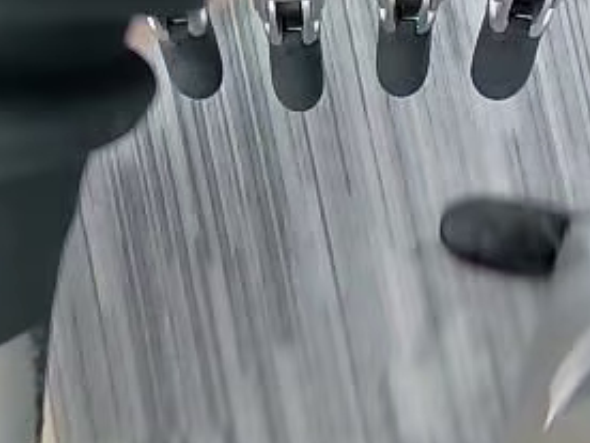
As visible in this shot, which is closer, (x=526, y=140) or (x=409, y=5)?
(x=409, y=5)

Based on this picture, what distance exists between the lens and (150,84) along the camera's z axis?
0.072 m

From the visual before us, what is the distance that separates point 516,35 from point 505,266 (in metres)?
0.470

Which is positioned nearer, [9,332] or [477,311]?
[9,332]

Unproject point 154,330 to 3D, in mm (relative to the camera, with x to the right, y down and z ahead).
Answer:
(-148, 115, 702)

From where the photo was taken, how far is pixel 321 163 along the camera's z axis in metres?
0.662

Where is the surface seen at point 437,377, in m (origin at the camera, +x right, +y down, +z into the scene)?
(0.131, 0.144, 0.621)

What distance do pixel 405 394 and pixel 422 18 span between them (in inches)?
19.82

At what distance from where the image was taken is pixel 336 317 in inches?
25.57

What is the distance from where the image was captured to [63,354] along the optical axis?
732 mm

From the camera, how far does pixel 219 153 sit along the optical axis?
2.274 ft

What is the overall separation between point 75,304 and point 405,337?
14.16 inches

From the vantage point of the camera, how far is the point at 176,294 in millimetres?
697

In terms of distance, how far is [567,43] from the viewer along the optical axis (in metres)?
0.606

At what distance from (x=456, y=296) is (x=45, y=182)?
583 millimetres

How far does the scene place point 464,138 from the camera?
0.625 meters

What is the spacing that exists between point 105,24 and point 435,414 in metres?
0.609

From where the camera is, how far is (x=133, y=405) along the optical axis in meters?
0.705

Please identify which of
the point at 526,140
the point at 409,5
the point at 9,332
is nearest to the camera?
the point at 9,332

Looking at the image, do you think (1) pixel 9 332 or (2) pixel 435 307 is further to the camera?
(2) pixel 435 307

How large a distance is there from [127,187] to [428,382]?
37.0cm

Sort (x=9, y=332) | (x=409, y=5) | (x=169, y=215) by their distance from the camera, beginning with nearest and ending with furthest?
1. (x=9, y=332)
2. (x=409, y=5)
3. (x=169, y=215)

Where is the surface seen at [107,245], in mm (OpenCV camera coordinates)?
(-204, 25, 724)
